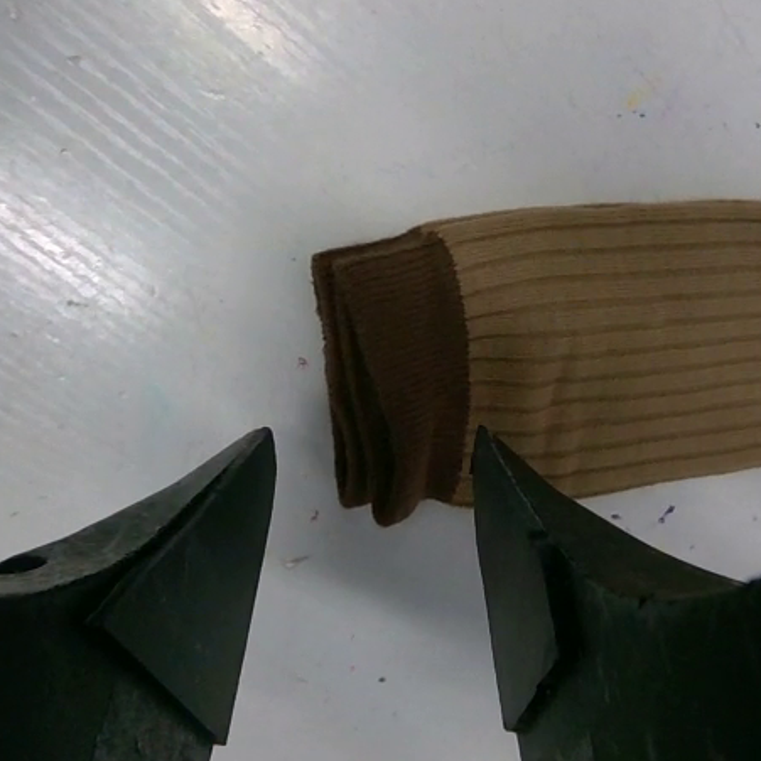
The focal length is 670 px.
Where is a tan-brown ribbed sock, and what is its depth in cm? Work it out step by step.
Position in the image: (638, 345)
Edges: (615, 207), (643, 482)
Size in pixels = √((643 − 615)² + (482 − 207)²) = 276 px
Real size ≈ 7.7 cm
Distance = focal length × real size ÷ size in pixels = 670 × 7.7 ÷ 276 = 18.7 cm
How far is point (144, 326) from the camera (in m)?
0.161
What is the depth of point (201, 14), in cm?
14.5
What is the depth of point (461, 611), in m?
0.194
